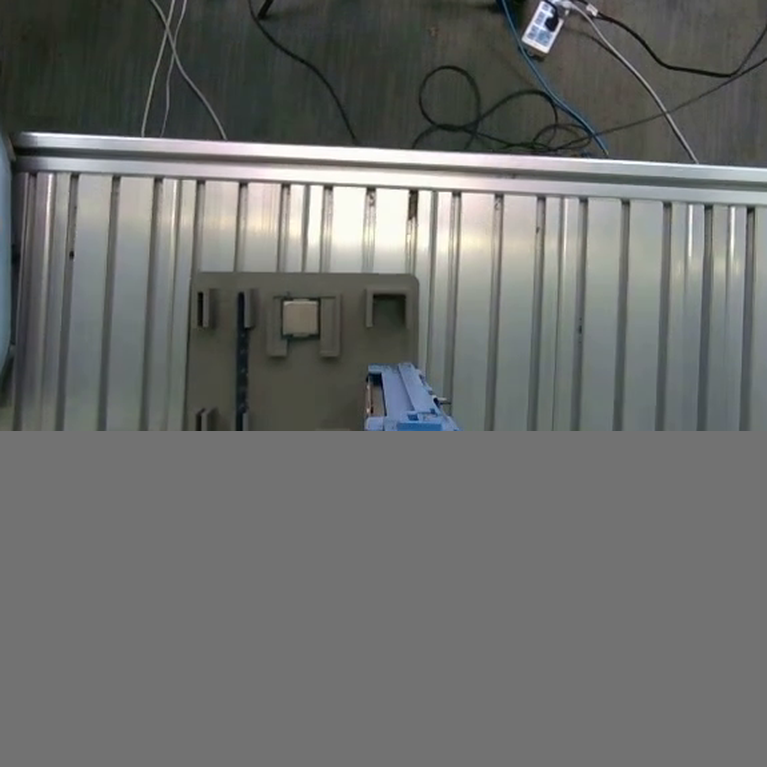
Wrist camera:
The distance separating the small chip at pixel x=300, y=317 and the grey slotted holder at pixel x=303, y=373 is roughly two inches.
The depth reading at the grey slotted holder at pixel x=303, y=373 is nineteen inches.
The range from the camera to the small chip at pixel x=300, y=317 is nineteen inches.
